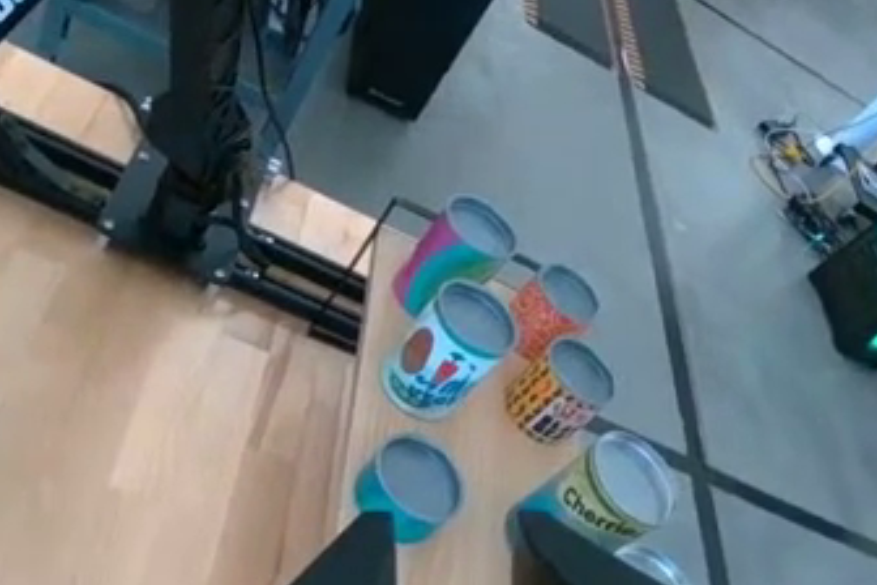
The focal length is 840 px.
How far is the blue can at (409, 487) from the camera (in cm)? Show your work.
True size ≈ 5.9 cm
Endpoints: (375, 454), (442, 520)
Size in the image = √((442 - 375)² + (520 - 454)²) = 94 px
Depth = focal length × true size / size in the image = 840 × 5.9 / 94 = 52.7 cm
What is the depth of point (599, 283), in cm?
290.1
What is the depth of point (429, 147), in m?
2.891
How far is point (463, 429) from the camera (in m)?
0.630
